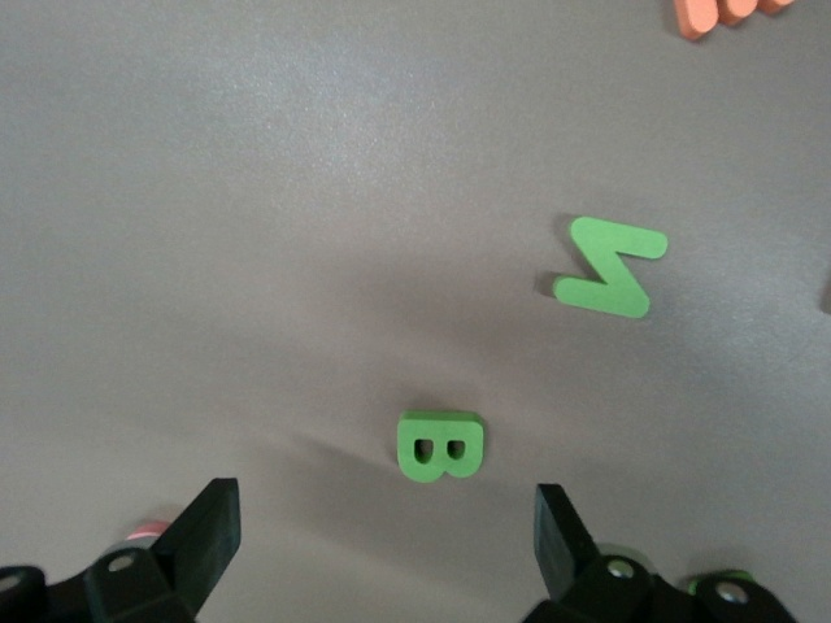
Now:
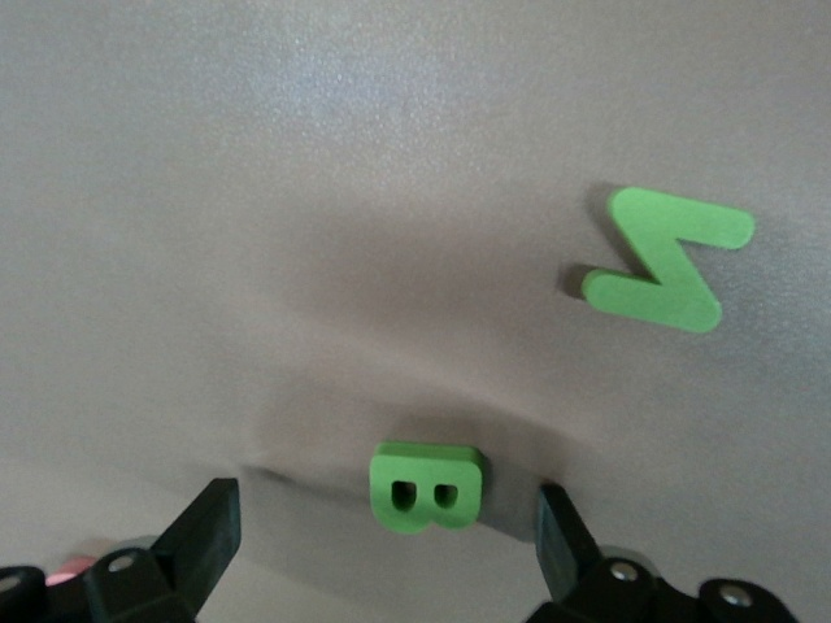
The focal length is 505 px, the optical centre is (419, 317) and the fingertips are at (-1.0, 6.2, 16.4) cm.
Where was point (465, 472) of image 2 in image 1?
[471, 430]
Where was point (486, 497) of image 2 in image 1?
[486, 452]
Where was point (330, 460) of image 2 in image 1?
[364, 426]
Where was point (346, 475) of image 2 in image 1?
[376, 439]
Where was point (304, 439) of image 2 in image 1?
[343, 411]
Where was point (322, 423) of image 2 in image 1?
[355, 399]
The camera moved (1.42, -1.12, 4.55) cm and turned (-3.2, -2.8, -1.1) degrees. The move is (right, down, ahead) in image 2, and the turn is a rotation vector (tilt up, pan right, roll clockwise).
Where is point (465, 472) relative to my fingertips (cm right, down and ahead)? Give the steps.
Match in image 1: (471, 430)
Lens distortion: small
With the camera's turn undone = (471, 430) rotated by (3.2, 2.8, 1.1) degrees = (493, 403)
Parallax in y = 403 − 472 = -69 px
Pixels from centre = 403 − 317 = 86 px
Depth = (focal length × move down − pixels from centre × move ahead) / parallax = (505 × (-1.12) − 86 × 4.55) / (-69) = (-565.6 − 391.3) / (-69) = -956.9 / (-69) = 13.9 cm
Right of the camera = (x − centre x) × depth / focal length = (465 − 419) × 13.9 / 505 = 1.3 cm
Down from the camera = (y − centre y) × depth / focal length = (472 − 317) × 13.9 / 505 = 4.3 cm
Offset = (right, down, depth) − fingertips = (1.3, 4.3, 13.9) − (-1.0, 6.2, 16.4) = (2.3, -1.9, -2.5) cm
If I closed now, would that point be between the fingertips? no
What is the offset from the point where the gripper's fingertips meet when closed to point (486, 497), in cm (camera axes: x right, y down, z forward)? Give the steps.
Match in image 1: (486, 452)
Lens distortion: small
With the camera's turn undone = (486, 452) rotated by (3.2, 2.8, 1.1) degrees = (508, 425)
Parallax in y = 425 − 497 = -72 px
Pixels from centre = 425 − 317 = 108 px
Depth = (focal length × move down − pixels from centre × move ahead) / parallax = (505 × (-1.12) − 108 × 4.55) / (-72) = (-565.6 − 491.4) / (-72) = -1057 / (-72) = 14.7 cm
Right of the camera = (x − centre x) × depth / focal length = (486 − 419) × 14.7 / 505 = 2.0 cm
Down from the camera = (y − centre y) × depth / focal length = (497 − 317) × 14.7 / 505 = 5.2 cm
Offset = (right, down, depth) − fingertips = (2.0, 5.2, 14.7) − (-1.0, 6.2, 16.4) = (3.0, -1.0, -1.7) cm
If I closed now, would that point be between the fingertips? maybe
